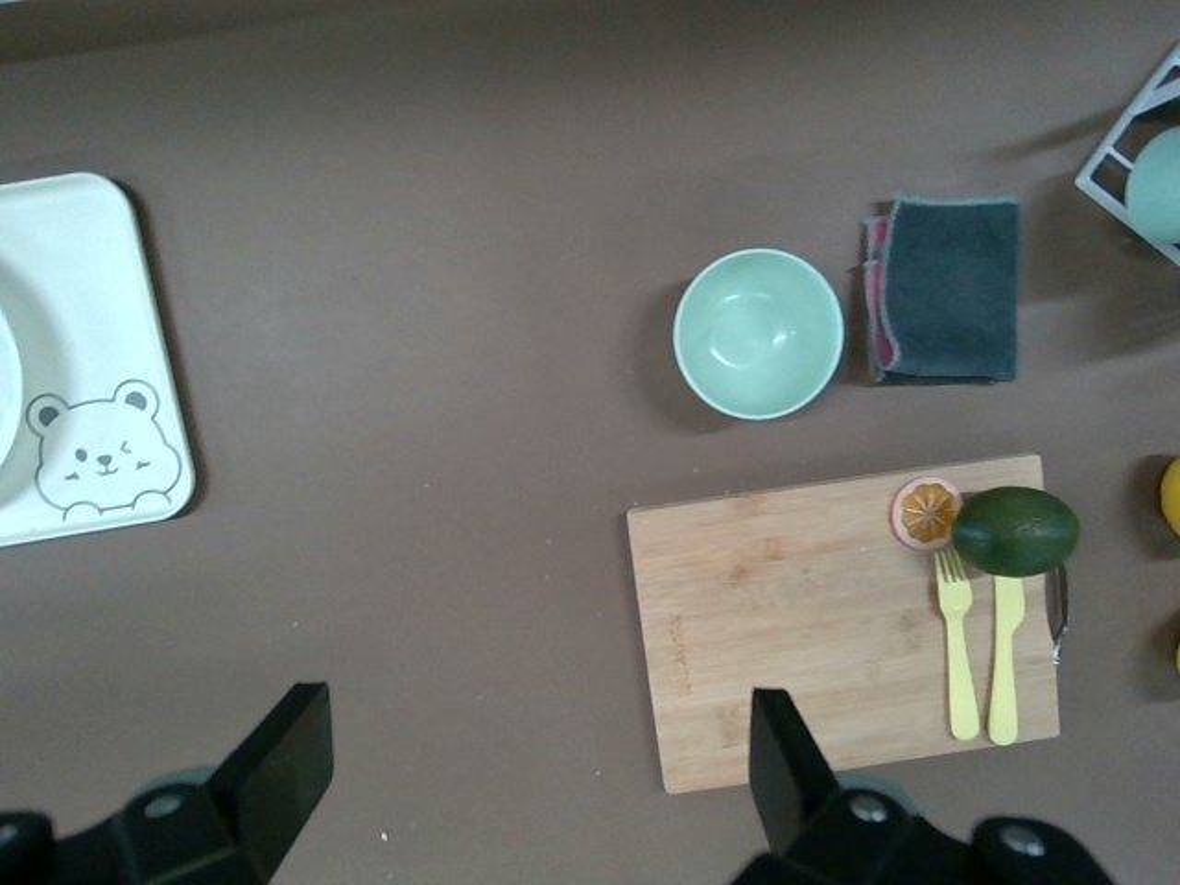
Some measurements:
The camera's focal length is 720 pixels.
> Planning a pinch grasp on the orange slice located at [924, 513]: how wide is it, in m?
0.05 m.
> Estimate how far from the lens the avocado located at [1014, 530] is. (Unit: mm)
501 mm.
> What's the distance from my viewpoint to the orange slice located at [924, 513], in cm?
55 cm.
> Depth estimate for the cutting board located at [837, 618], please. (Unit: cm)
57 cm.
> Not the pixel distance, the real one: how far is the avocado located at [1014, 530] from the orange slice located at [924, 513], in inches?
3 in.
